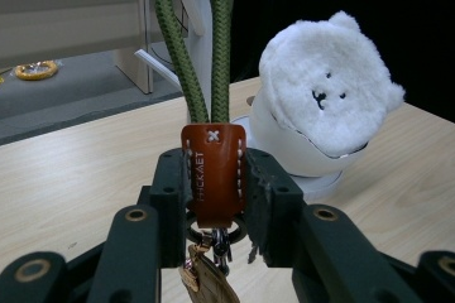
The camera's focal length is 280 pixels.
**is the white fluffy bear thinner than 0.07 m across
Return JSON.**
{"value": false}

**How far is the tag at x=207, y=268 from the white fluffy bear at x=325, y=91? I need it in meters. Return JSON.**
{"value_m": 0.252}

